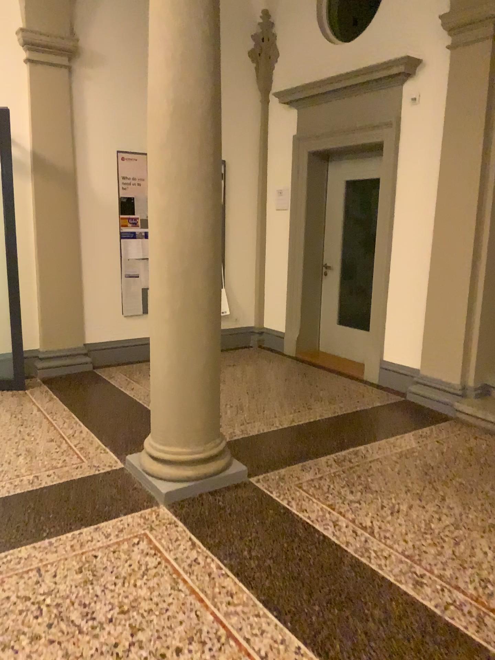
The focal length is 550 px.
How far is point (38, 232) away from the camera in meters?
4.85

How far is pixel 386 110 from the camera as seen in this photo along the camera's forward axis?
15.6 ft

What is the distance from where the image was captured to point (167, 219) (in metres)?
2.77

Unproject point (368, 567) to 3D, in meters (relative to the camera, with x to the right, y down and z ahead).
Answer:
(0.52, 1.04, 2.34)

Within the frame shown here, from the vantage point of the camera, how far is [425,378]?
4.55 metres

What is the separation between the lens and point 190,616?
204cm

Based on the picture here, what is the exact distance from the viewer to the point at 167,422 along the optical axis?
9.73ft

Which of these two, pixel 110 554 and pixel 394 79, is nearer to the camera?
pixel 110 554

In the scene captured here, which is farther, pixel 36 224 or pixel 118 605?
pixel 36 224

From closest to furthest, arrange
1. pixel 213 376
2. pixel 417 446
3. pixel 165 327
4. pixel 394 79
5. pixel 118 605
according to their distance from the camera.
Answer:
pixel 118 605 → pixel 165 327 → pixel 213 376 → pixel 417 446 → pixel 394 79

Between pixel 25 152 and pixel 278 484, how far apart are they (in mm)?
3414

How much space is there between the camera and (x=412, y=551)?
2.46 m

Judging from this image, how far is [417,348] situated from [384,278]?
68 centimetres

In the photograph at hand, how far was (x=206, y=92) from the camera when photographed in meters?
2.77

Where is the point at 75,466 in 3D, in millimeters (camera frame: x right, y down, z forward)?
(-1001, 839, 3199)

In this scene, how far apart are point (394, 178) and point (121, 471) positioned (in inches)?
129

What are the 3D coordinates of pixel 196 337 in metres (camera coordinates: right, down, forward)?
(-0.27, 0.08, 2.93)

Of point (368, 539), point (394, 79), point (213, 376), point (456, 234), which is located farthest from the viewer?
point (394, 79)

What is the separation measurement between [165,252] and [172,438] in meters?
1.00

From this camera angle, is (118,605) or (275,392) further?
(275,392)

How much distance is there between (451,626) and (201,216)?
2.09 metres

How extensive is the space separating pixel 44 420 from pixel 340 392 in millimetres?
2410

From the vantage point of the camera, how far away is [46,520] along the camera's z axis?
8.66ft
